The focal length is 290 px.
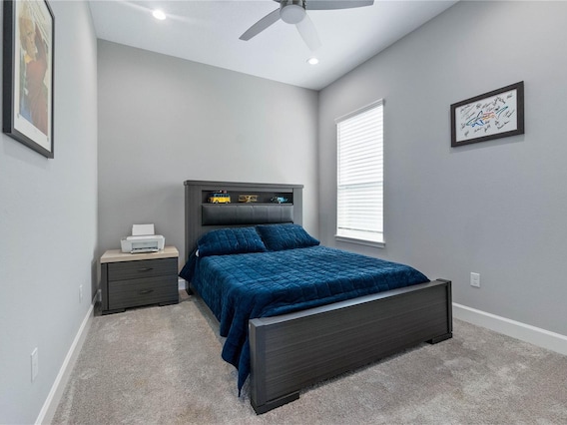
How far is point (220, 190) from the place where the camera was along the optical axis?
3.84 metres

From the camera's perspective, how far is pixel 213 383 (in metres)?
1.76

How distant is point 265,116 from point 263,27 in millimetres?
1763

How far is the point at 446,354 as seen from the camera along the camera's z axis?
2.03m

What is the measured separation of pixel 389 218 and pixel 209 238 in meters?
2.12

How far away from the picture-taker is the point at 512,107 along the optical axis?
2.28 meters

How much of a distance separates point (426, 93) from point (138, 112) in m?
3.25

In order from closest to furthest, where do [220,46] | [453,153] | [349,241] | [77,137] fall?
1. [77,137]
2. [453,153]
3. [220,46]
4. [349,241]

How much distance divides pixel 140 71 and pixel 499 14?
369 cm

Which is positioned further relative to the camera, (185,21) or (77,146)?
(185,21)

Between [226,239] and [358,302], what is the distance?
1875mm

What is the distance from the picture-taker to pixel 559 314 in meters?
2.05

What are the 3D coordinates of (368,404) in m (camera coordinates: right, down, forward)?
(0.46, 1.02, 1.54)

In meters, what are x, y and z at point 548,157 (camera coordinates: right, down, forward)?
(1.95, -0.41, 2.09)

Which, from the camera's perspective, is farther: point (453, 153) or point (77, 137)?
point (453, 153)

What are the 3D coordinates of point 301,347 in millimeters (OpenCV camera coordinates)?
(106, 758, 1637)

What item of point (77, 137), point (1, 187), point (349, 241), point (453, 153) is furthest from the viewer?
point (349, 241)

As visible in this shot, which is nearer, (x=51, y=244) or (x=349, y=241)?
(x=51, y=244)

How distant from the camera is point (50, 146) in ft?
5.17

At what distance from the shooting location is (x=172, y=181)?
3697 millimetres

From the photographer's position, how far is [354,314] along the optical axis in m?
1.83

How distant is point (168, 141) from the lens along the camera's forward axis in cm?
369

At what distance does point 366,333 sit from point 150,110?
11.2ft
